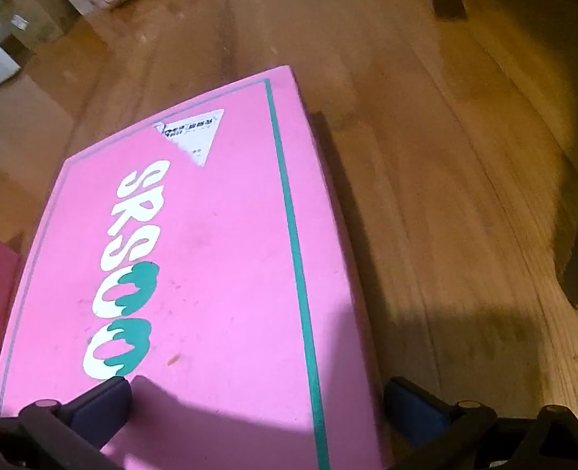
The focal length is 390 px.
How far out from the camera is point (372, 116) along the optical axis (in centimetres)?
32.4

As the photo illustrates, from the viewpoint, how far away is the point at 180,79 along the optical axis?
49.1cm

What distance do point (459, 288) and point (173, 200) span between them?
16.7cm

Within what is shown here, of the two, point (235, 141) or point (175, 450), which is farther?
point (235, 141)

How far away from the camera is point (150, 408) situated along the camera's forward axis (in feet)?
0.420

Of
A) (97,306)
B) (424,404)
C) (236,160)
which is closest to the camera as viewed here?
(424,404)

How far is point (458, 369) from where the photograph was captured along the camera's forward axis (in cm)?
19.6

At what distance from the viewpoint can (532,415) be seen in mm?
167

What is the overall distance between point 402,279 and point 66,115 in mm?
630

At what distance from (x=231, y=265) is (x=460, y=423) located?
4.10 inches

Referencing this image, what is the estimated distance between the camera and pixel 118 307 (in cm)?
16.4

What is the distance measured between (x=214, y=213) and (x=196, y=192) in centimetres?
2.2

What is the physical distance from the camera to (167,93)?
0.482 metres

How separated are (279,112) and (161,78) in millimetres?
380

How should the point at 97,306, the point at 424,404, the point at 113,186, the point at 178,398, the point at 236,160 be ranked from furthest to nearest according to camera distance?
the point at 113,186 > the point at 236,160 > the point at 97,306 > the point at 178,398 > the point at 424,404

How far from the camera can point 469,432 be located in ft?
0.242

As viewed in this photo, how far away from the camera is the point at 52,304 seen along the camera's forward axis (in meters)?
0.181

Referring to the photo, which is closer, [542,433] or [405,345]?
[542,433]

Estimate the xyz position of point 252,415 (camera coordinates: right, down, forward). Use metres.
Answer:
(-0.011, 0.056, 0.116)

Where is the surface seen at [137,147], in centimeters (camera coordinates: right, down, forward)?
(-9.7, -5.9, 24.4)

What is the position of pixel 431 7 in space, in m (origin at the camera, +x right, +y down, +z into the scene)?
(0.172, -0.273, 0.398)

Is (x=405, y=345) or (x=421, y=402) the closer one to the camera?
(x=421, y=402)

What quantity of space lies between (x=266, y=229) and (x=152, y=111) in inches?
14.97
